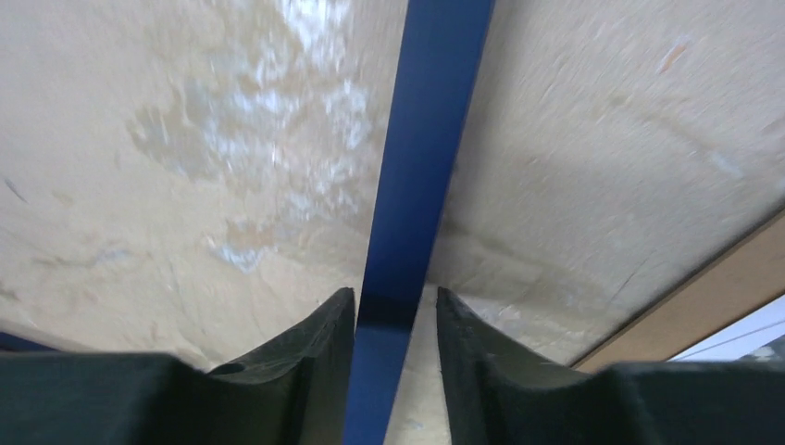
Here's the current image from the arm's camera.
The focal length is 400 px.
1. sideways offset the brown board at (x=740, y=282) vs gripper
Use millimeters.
Right by 111 mm.
